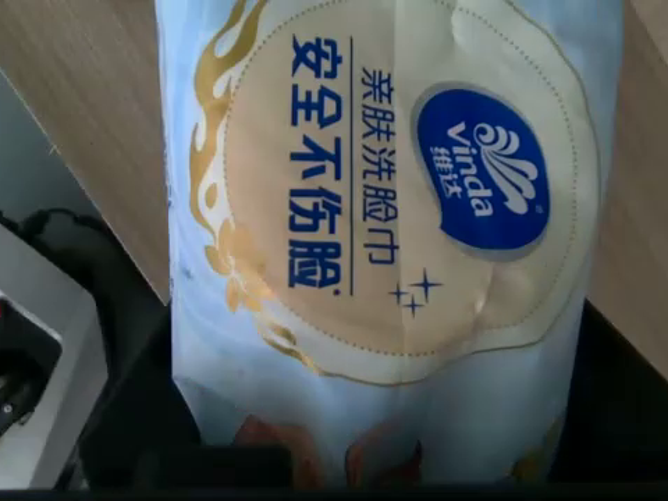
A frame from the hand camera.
(1) Next, the distance between pixel (41,32) and pixel (653,116).
A. 17.7 cm
B. 50.3 cm
C. 29.8 cm
D. 84.9 cm
Solution: B
(2) Compute the depth of pixel (41,32) in camera coordinates.
A. 31.6 cm
B. 6.9 cm
C. 14.8 cm
Solution: A
(3) If I'm looking through this camera, how far away is pixel (653,116)?
A. 39.5 cm
B. 19.4 cm
C. 164.7 cm
D. 80.7 cm
Solution: A
(4) Check whether pixel (651,152) lies at a greater depth than pixel (60,49).
A. Yes
B. No
Solution: A
(5) Depth to pixel (144,249), please.
A. 32.5 cm
B. 63.6 cm
Solution: A
(6) Find the distance between pixel (149,259) and the camera.
A. 32.5 cm
B. 22.8 cm
Solution: A
(7) how far away is pixel (135,208) from the camera in this shot
A. 18.0 cm
B. 32.6 cm
C. 10.0 cm
D. 59.0 cm
Solution: B
